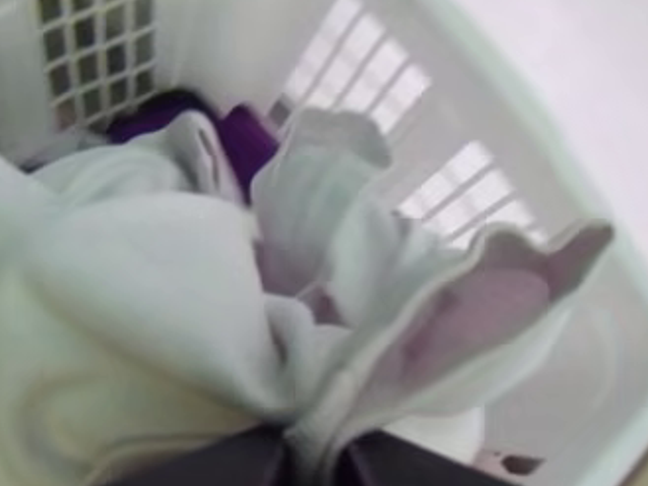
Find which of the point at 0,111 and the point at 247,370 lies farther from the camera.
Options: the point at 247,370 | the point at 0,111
the point at 0,111

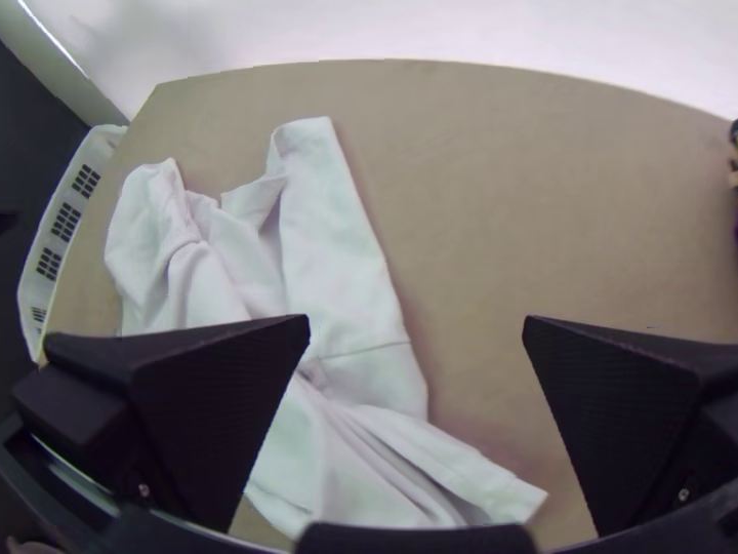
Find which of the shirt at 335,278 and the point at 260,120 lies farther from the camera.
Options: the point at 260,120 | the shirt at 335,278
the point at 260,120

